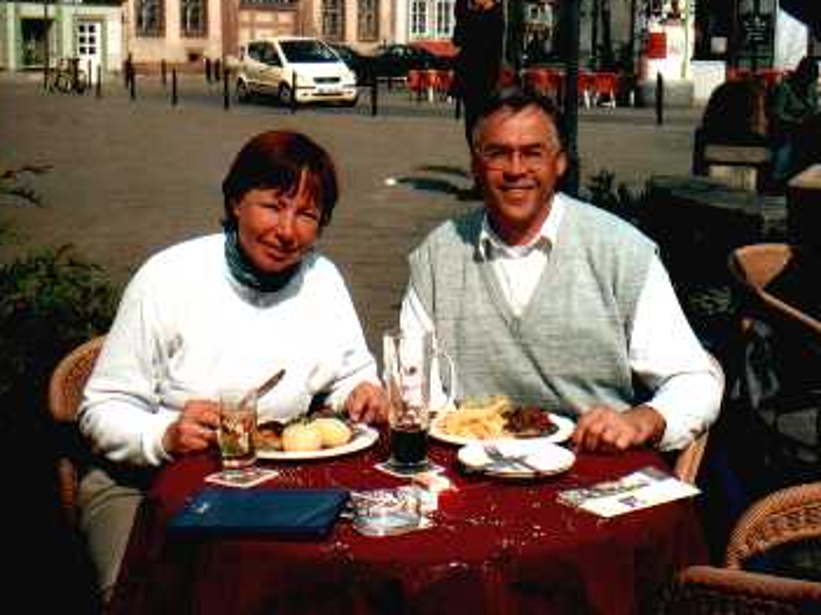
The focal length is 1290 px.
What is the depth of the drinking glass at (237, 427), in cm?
273.0
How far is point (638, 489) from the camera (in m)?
2.539
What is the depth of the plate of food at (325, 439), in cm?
281.1
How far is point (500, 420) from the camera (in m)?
2.910
